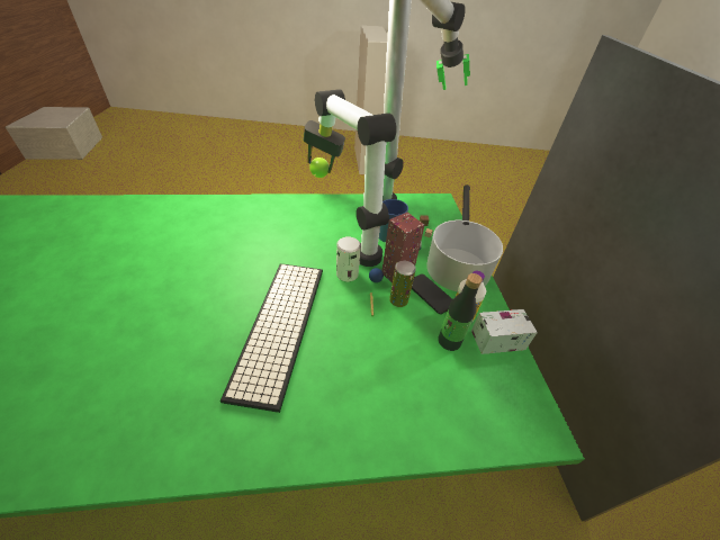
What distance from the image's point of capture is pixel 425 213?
1.328 metres

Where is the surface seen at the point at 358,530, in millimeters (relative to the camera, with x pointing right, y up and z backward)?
(-6, -858, -1189)

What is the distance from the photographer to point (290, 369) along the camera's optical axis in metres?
0.828

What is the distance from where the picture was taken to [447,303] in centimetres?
100.9

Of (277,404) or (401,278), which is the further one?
(401,278)

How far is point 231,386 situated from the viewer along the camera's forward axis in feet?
2.585

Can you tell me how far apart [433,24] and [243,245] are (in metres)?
0.928

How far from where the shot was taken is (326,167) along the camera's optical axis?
130.7cm

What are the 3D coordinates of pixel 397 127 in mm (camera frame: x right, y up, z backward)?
(117, 442, -1120)

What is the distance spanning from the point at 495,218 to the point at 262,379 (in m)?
2.144

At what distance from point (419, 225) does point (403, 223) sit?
0.041 meters

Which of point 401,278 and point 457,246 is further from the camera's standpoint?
point 457,246

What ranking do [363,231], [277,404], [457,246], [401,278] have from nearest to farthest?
[277,404] < [401,278] < [363,231] < [457,246]

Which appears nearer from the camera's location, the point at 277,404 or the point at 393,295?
the point at 277,404

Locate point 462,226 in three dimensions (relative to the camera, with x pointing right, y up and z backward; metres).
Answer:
(0.321, 0.135, -1.125)

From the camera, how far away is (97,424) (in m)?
0.731

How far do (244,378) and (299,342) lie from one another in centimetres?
15.0

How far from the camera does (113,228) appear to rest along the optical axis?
1163 mm

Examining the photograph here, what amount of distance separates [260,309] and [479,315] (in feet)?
1.843

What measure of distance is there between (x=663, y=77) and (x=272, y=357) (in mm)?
1190

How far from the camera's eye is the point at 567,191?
4.161 feet

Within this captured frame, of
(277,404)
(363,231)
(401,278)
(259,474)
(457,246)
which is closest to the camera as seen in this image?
(259,474)

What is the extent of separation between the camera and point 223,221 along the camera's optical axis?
1.225m
